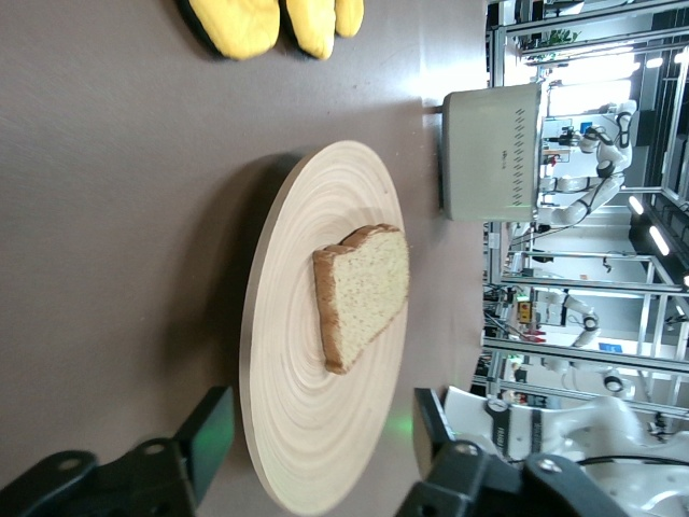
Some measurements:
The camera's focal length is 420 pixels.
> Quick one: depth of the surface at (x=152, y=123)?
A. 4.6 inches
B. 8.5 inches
B
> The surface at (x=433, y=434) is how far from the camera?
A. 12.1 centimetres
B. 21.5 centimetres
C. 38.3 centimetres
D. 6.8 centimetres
A
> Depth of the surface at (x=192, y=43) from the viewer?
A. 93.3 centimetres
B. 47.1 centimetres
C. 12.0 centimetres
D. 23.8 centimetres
D
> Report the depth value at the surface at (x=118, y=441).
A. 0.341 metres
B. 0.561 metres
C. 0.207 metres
C
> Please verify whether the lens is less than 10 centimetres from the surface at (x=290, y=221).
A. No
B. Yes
A
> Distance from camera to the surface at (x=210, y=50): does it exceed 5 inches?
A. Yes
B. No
A
